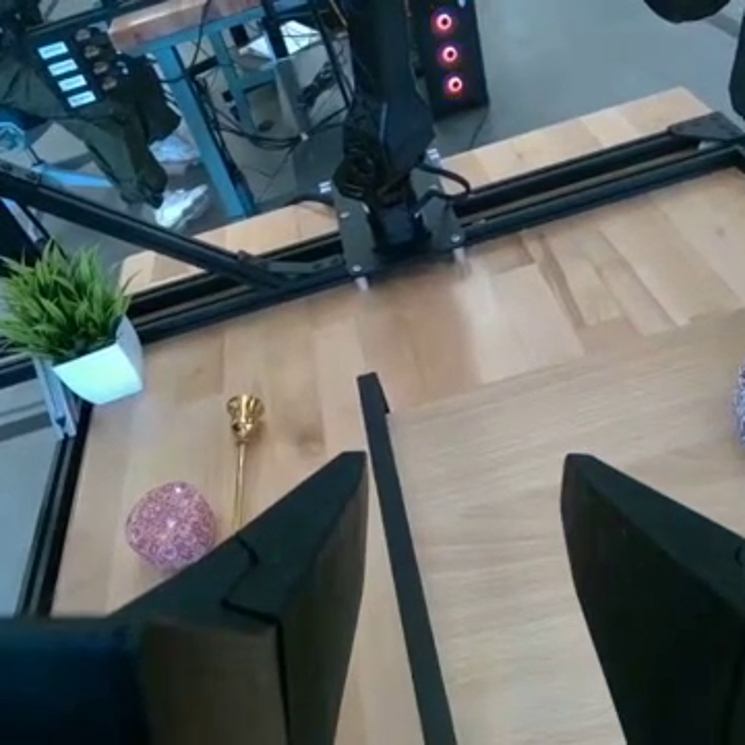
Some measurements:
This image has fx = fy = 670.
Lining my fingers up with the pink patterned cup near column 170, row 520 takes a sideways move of 19.1 cm left.
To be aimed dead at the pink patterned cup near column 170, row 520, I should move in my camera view down.
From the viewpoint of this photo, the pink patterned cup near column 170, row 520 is 50.5 cm away.
